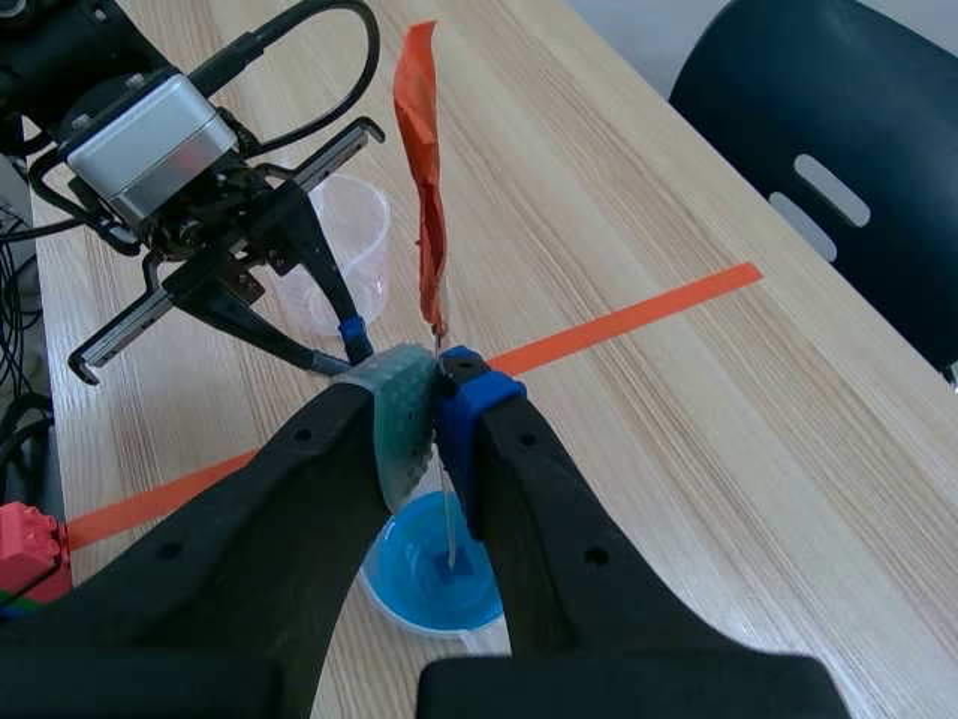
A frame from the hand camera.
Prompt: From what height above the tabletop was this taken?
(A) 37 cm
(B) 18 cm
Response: A

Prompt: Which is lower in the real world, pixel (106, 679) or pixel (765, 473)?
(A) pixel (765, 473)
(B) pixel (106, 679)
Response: A

